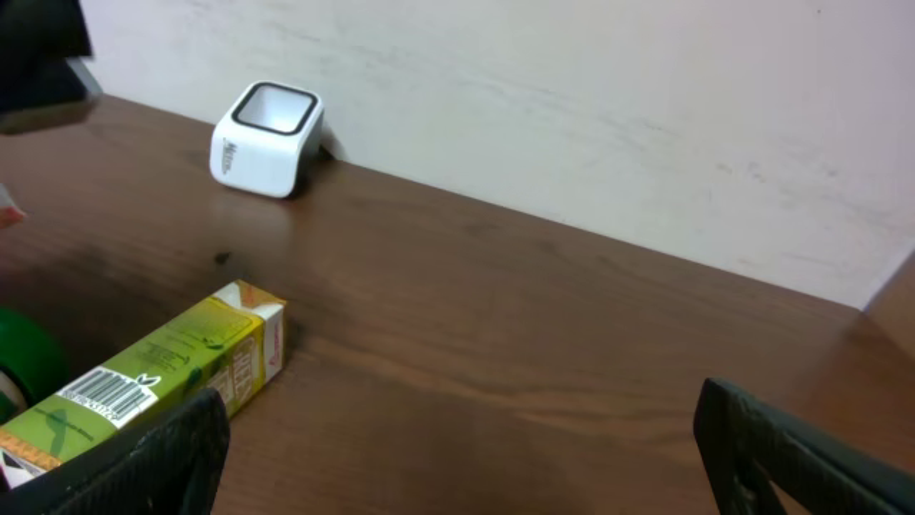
Q1. For someone behind the camera facing the same way, is the barcode on their left-hand side?
A1. yes

Q2. Could the gripper sweep through the whole left half of the photo and hit the green packet at [215, 349]?
A2. yes

Q3. Which half of the frame is the worse place to drop a tool that must not touch the barcode, right or left?
A3. left

Q4. In the camera view, is neither 'the gripper is right of the green packet at [215, 349]' nor 'the green packet at [215, 349] is left of the gripper' false?
A4. yes

